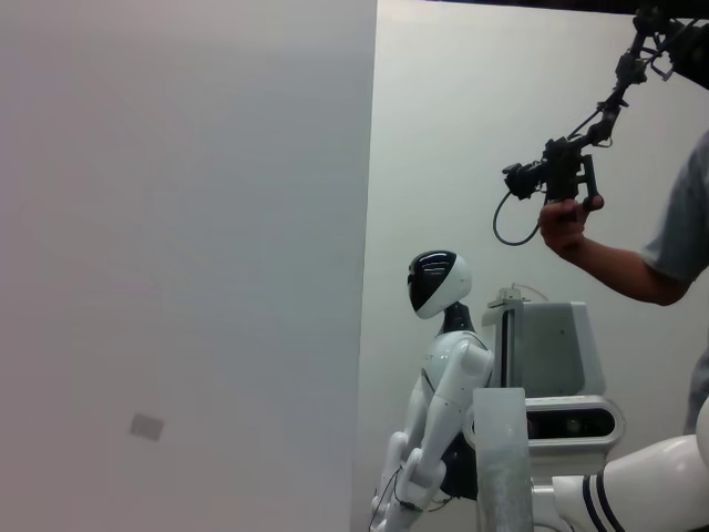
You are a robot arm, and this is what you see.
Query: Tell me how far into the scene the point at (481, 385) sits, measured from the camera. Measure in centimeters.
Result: approximately 176 centimetres
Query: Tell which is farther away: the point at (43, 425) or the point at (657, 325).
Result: the point at (657, 325)
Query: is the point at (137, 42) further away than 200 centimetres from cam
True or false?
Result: false
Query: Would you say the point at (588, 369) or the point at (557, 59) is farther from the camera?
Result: the point at (557, 59)
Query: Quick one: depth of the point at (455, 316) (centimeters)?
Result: approximately 199 centimetres
